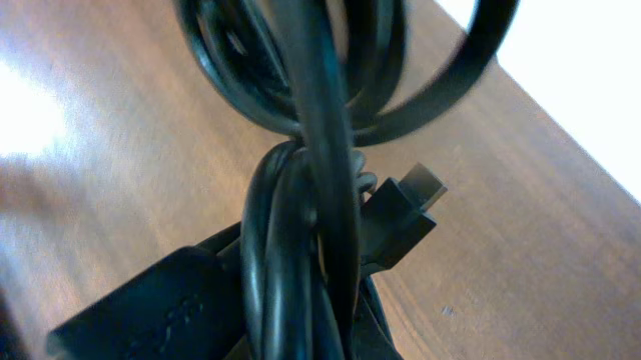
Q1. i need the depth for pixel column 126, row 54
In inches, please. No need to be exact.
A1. About 17 inches

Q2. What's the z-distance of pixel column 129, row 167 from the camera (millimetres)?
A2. About 383 millimetres

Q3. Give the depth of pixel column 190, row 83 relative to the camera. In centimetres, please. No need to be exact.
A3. About 44 centimetres

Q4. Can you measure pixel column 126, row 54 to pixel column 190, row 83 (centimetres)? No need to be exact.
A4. About 10 centimetres

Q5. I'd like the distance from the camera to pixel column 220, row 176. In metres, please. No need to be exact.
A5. About 0.40 metres

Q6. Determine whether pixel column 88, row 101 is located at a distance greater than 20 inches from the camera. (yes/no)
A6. No

